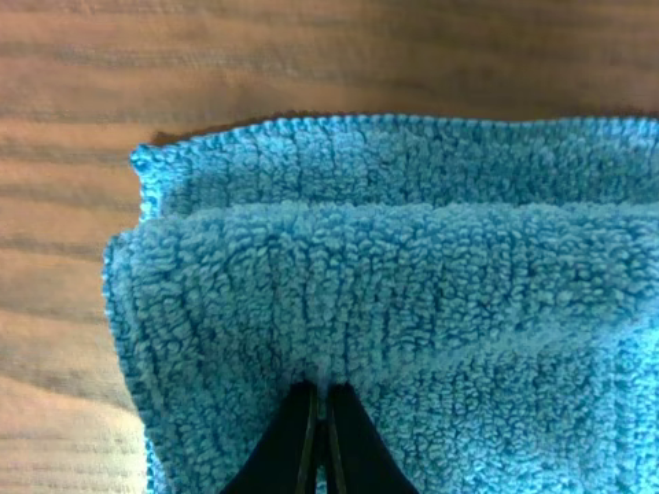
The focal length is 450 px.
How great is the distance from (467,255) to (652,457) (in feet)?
0.209

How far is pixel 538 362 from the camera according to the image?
0.093m

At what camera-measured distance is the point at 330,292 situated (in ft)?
0.276

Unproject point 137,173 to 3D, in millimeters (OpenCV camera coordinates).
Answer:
(-41, -15, 93)

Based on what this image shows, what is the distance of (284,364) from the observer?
88 millimetres

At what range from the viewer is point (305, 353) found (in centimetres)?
8.7

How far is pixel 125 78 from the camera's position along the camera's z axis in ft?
0.308

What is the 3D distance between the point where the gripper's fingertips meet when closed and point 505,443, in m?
0.042

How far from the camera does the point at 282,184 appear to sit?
93mm

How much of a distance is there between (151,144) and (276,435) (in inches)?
2.55

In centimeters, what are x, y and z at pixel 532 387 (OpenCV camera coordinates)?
(4.3, 3.0, 9.5)

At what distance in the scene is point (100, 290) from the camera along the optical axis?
3.84 inches

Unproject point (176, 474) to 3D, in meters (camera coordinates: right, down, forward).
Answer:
(-0.032, 0.047, 0.091)

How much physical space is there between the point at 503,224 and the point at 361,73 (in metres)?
0.042

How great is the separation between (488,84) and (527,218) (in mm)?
30

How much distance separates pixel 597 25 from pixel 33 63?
12.0 centimetres

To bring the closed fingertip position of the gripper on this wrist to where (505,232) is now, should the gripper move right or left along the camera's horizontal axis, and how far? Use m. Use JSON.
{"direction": "right", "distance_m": 0.037}

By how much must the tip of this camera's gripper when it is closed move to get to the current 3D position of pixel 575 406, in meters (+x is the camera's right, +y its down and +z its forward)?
(0.056, 0.000, 0.000)

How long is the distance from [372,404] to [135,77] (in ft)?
0.281

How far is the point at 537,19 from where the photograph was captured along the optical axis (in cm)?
9.3

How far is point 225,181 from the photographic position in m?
0.093
